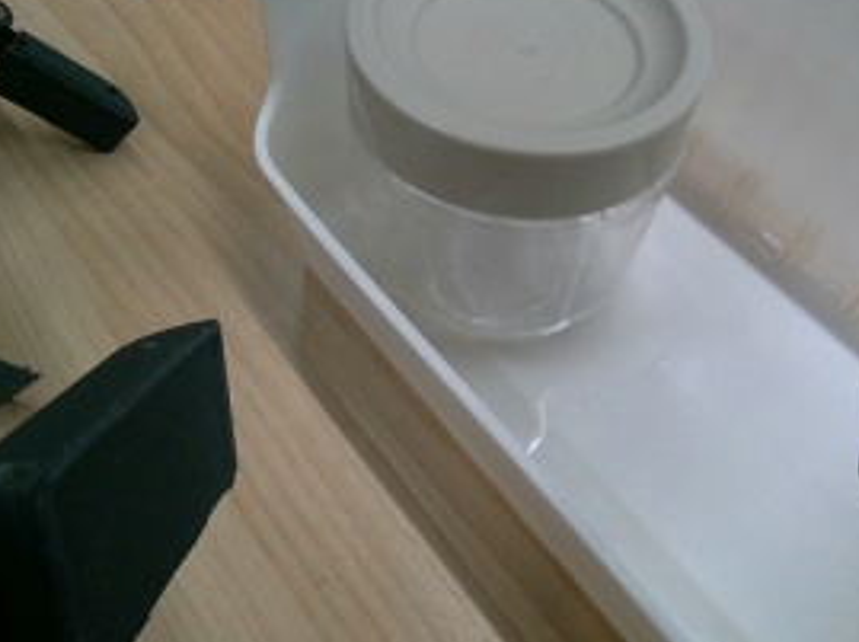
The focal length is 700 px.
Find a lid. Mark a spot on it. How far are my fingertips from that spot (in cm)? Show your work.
Where the fingertips would meet: at (539, 349), depth: about 11.2 cm
Lid: at (528, 52), depth: about 15.2 cm
Ahead = object depth - fingertip depth = 15.2 - 11.2 = 4.0 cm
Right of the fingertips: about 0.1 cm
Down from the fingertips: about -6.3 cm
Straight-line distance = sqrt(ahead^2 + right^2 + down^2) = sqrt(4.0^2 + 0.1^2 + (-6.3)^2) = 7.5 cm
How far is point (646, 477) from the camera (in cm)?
19.0
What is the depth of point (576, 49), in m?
0.153
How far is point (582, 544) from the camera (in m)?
0.136
